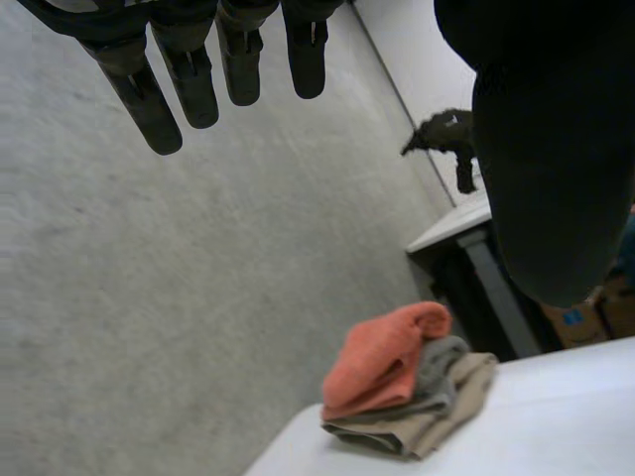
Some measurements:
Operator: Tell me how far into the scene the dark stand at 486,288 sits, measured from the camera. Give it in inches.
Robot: about 64.9 in
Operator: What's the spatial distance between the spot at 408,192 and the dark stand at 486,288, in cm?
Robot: about 66.6 cm
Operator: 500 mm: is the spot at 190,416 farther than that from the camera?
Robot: yep
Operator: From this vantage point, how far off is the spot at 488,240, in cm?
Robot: about 160.5 cm
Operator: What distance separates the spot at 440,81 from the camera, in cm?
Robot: about 231.7 cm
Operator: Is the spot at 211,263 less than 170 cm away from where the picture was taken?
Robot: yep
